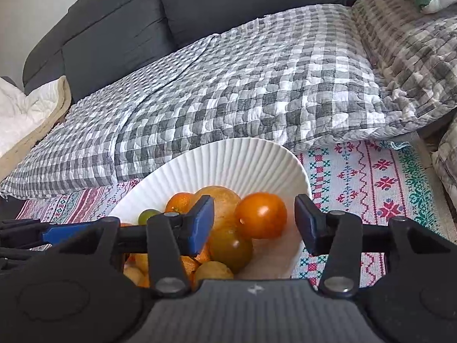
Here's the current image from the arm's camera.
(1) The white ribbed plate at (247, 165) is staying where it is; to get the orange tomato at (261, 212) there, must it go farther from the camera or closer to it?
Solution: farther
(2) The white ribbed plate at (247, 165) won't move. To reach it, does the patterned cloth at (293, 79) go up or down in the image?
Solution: down
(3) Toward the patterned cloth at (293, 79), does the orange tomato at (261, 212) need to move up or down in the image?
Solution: up
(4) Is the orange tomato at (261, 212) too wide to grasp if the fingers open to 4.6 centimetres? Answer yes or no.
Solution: No
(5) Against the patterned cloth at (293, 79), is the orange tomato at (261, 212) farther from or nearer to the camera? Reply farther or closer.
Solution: closer
